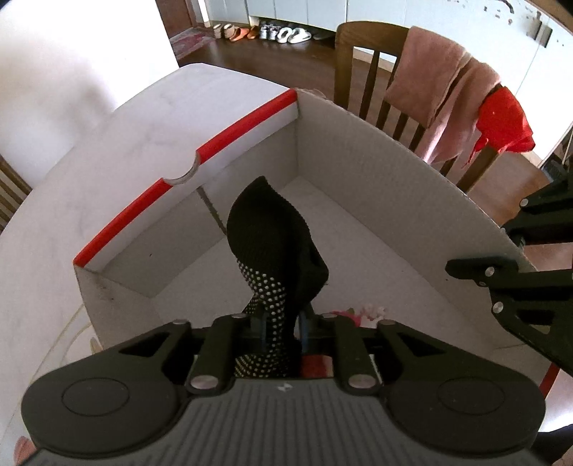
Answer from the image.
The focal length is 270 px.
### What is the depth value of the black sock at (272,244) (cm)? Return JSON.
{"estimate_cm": 12.3}

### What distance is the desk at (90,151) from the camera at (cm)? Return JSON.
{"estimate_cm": 33.9}

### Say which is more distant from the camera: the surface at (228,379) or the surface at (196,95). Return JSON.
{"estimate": "surface at (196,95)"}

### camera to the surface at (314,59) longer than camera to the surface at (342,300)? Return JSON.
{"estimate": true}

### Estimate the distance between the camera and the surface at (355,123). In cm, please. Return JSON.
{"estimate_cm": 16.8}

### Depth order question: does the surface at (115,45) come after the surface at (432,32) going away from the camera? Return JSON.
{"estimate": true}

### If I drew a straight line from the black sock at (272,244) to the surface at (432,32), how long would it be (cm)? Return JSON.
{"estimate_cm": 57.8}

